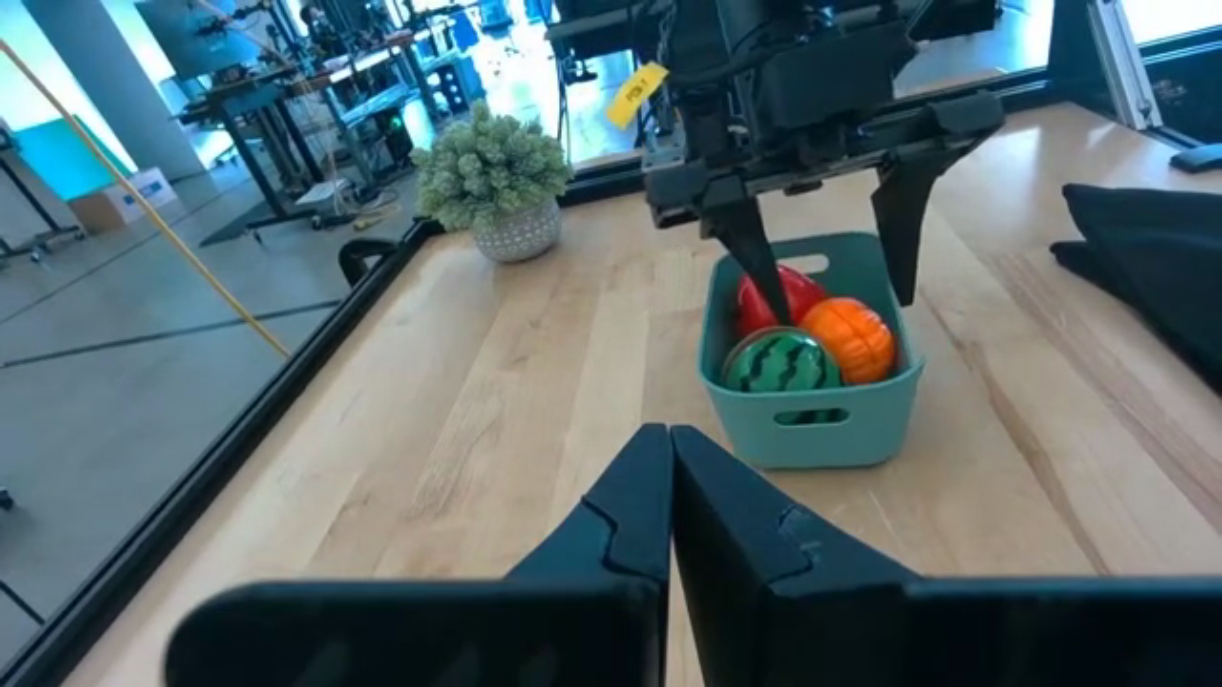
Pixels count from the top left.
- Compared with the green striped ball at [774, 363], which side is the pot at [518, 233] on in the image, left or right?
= left
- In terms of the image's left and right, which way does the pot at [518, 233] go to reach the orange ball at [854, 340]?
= right
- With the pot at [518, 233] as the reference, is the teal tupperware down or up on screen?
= down
